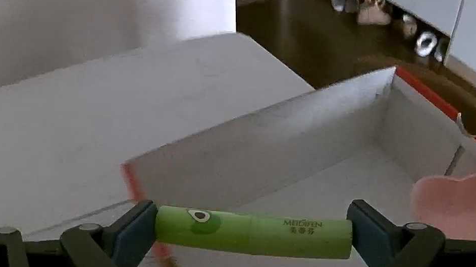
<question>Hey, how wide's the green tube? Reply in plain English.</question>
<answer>Width-wise, the green tube comes in at 13 mm.</answer>
